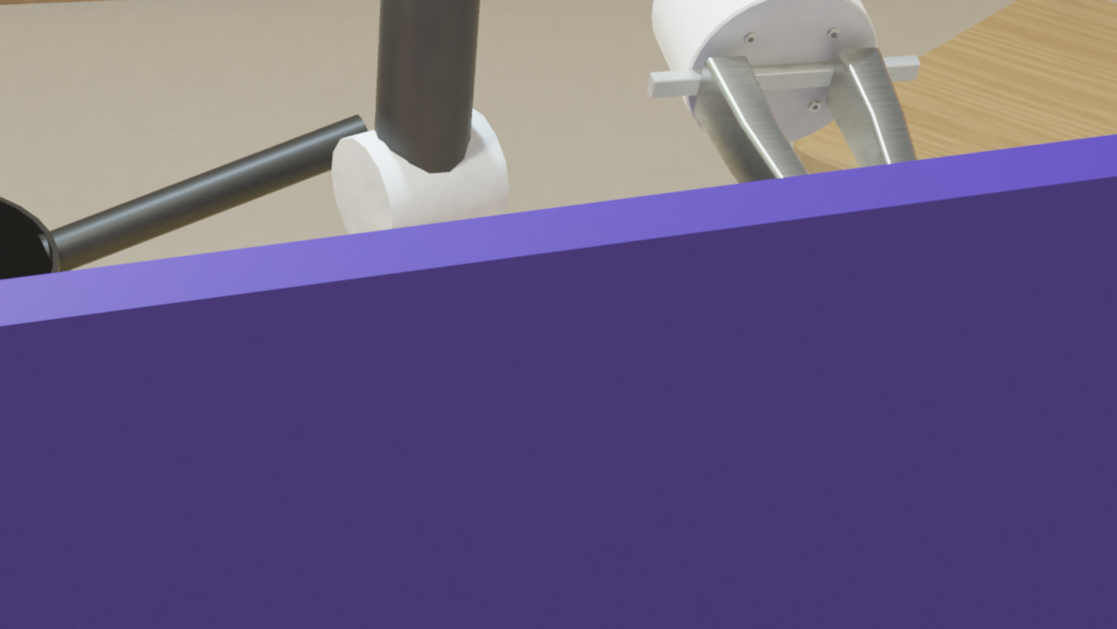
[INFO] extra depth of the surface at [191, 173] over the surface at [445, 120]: 6.7 ft
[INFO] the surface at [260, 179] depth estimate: 4.8 ft
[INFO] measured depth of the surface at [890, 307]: 2.2 ft
